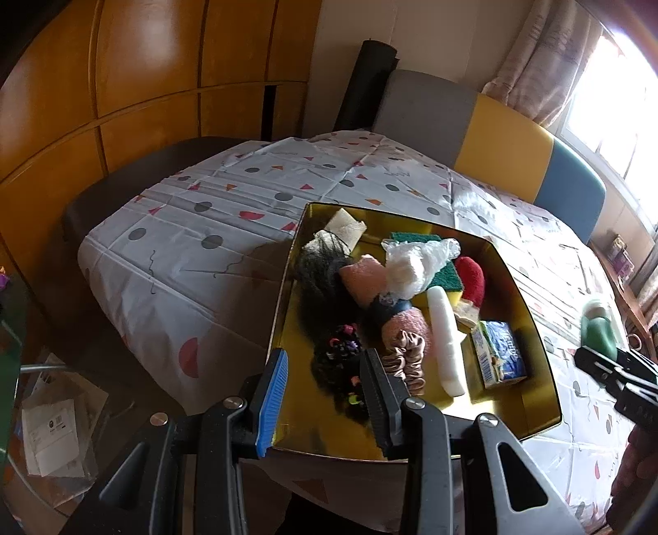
Operator: Is the spot at pixel 160,350 less than 100 mm from the camera? Yes or no?
Robot: No
Operator: does the spot at pixel 521,177 exceed 300 mm in distance from the camera
Yes or no?
Robot: Yes
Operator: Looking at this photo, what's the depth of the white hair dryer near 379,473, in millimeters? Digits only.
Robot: Not in frame
Operator: Where in the image can you see the tissue pack?
Robot: 499,353
Operator: Out of the pink scrunchie near 405,362 and the spot at pixel 373,123, which is closer in?
Robot: pink scrunchie near 405,362
Operator: Tell me the distance between the camera and the white foam bar. Answer in millimeters. Digits only.
Robot: 186
